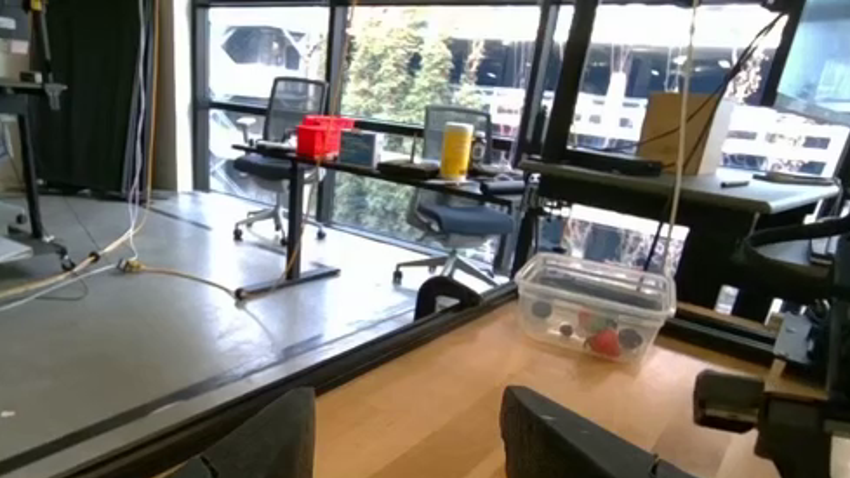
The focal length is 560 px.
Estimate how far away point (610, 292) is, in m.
0.700
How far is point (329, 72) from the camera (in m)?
3.840
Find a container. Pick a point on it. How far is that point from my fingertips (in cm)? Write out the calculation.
Where the fingertips would meet: pixel (412, 417), depth: about 11.0 cm
Container: pixel (595, 305), depth: about 59.2 cm
Forward = object depth - fingertip depth = 59.2 - 11.0 = 48.2 cm
Right of the fingertips: about 23.8 cm
Down from the fingertips: about -3.4 cm
Distance = sqrt(forward^2 + right^2 + down^2) = sqrt(48.2^2 + 23.8^2 + (-3.4)^2) = 53.9 cm
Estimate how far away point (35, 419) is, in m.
1.820
